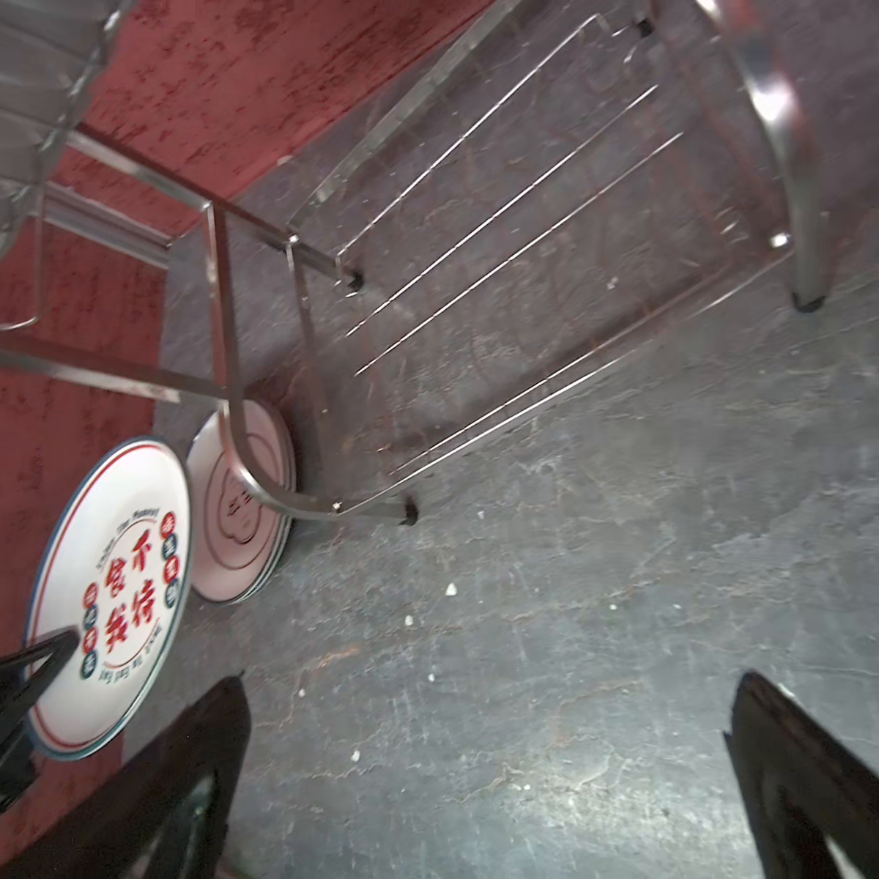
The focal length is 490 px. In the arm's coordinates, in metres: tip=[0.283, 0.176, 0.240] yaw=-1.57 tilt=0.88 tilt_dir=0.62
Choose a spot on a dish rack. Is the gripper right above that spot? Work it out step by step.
Dish rack: pixel (590, 190)
Spot straight below the gripper: (715, 605)
Error right in the image ≈ -0.061 m
Error up in the image ≈ 0.269 m
Image right, in the arm's axes = (cos(yaw), sin(yaw)) = (cos(-1.57), sin(-1.57)) = (0.001, -1.000)
Image up, in the arm's axes = (-sin(yaw), cos(yaw)) = (1.000, 0.001)
Move = error right * image right + error up * image up = -0.061 * (0.001, -1.000) + 0.269 * (1.000, 0.001) = (0.269, 0.061) m
New position = tip + move = (0.283, 0.176) + (0.269, 0.061) = (0.552, 0.237) m
Length of the move = sqrt(0.269^2 + 0.061^2) = 0.276 m
Lined up (within 0.02 m)? 0.276 >= 0.02, so no
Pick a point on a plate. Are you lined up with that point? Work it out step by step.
Plate: pixel (112, 578)
Spot straight below the gripper: (715, 605)
Error right in the image ≈ -0.381 m
Error up in the image ≈ 0.005 m
Image right, in the arm's axes = (cos(yaw), sin(yaw)) = (cos(-1.57), sin(-1.57)) = (0.001, -1.000)
Image up, in the arm's axes = (-sin(yaw), cos(yaw)) = (1.000, 0.001)
Move = error right * image right + error up * image up = -0.381 * (0.001, -1.000) + 0.005 * (1.000, 0.001) = (0.005, 0.381) m
New position = tip + move = (0.283, 0.176) + (0.005, 0.381) = (0.288, 0.557) m
Length of the move = sqrt(0.005^2 + 0.381^2) = 0.381 m
Lined up (within 0.02 m)? 0.381 >= 0.02, so no
